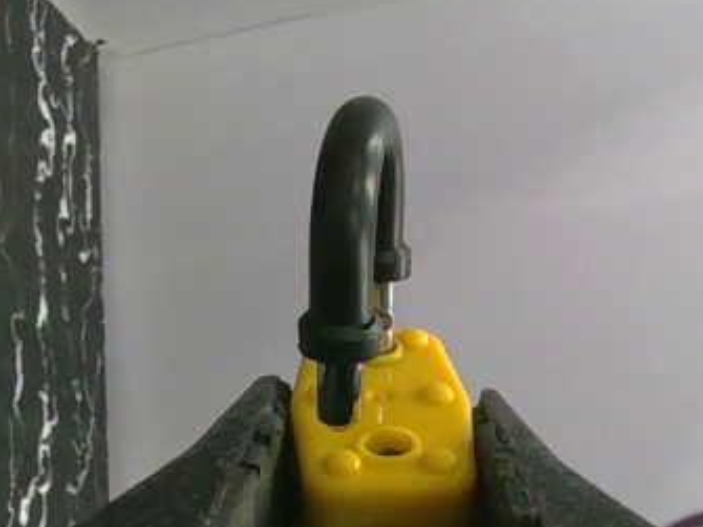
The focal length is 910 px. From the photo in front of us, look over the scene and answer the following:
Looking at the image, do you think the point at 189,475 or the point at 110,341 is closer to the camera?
the point at 189,475

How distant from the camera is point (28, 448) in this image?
69.6cm

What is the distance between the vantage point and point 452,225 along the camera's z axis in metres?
0.85

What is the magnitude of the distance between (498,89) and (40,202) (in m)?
0.43

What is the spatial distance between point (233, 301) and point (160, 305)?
75 millimetres

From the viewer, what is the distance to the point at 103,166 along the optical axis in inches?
36.69

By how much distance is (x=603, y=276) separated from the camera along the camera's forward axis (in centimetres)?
80.4

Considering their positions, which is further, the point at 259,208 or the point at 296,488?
the point at 259,208

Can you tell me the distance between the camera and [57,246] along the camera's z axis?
0.79 m

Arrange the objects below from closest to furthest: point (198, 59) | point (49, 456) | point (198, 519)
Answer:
point (198, 519) → point (49, 456) → point (198, 59)

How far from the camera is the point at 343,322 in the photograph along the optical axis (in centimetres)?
11.6

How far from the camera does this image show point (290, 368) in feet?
2.80

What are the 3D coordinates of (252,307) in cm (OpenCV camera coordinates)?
(-9.4, 4.3, 87.9)

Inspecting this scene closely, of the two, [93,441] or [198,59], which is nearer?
[93,441]

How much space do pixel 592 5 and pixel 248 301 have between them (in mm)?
439

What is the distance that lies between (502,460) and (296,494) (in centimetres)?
2.9

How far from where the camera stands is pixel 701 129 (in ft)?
2.68

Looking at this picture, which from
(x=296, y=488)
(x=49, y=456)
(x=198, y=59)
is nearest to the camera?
(x=296, y=488)

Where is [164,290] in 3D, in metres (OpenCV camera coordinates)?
(-0.182, 0.028, 0.902)

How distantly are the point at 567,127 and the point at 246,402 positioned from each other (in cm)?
76.4

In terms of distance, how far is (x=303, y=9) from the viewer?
935 mm

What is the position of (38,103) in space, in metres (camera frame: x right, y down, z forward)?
(-0.269, -0.137, 0.800)

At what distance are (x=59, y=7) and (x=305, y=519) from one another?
0.86m
